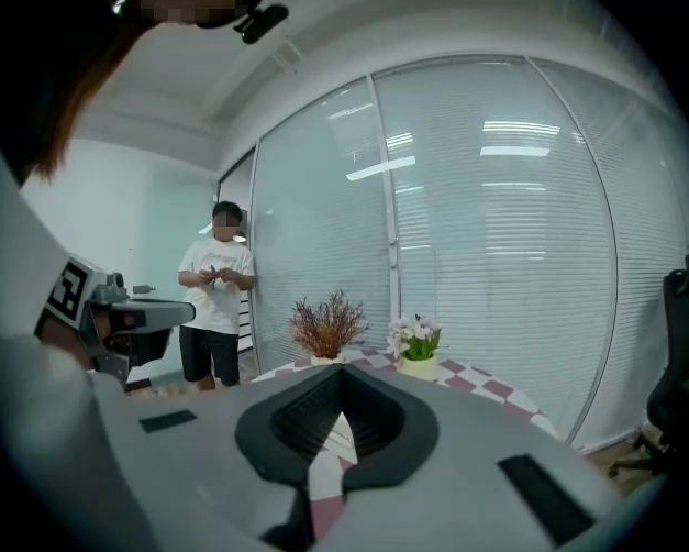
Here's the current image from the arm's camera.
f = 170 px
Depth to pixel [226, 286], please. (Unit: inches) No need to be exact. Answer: ~36 inches
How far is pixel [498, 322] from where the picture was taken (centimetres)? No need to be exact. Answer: ~48 centimetres
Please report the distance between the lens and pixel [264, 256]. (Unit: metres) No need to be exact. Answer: ~1.11 metres
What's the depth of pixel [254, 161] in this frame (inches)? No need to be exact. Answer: ~46 inches
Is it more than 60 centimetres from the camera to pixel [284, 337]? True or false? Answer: true
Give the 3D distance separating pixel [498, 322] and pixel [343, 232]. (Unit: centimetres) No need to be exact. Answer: ~77 centimetres
